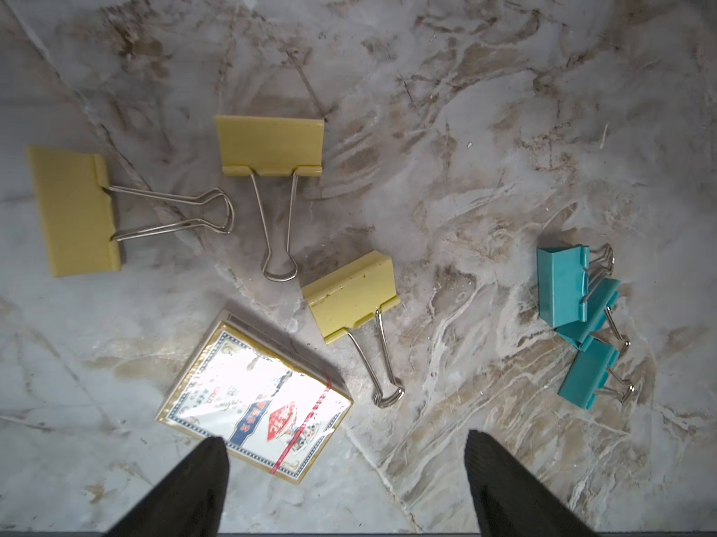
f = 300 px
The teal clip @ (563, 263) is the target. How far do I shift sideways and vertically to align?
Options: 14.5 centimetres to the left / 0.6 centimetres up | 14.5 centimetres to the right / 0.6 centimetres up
14.5 centimetres to the right / 0.6 centimetres up
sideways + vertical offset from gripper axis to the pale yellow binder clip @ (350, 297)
0.2 centimetres to the right / 0.4 centimetres up.
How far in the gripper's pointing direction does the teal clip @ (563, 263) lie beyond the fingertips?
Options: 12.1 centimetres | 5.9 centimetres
12.1 centimetres
